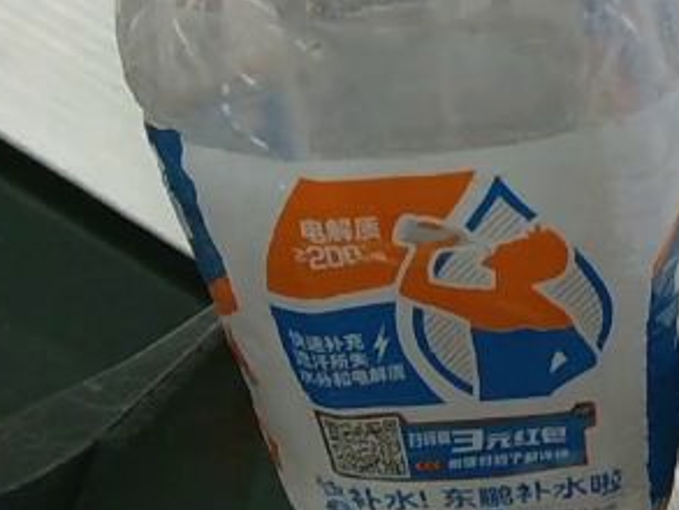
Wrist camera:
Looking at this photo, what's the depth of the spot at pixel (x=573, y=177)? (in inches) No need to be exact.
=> Roughly 4 in from the viewpoint.
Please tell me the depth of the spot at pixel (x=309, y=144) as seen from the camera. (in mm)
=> Roughly 91 mm.
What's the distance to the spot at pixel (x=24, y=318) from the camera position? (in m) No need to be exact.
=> I'd say 0.25 m.
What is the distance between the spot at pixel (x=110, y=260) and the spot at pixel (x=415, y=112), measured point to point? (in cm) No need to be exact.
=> That's roughly 16 cm.
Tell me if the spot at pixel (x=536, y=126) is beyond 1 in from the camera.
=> yes
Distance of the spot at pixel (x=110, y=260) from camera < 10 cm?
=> no
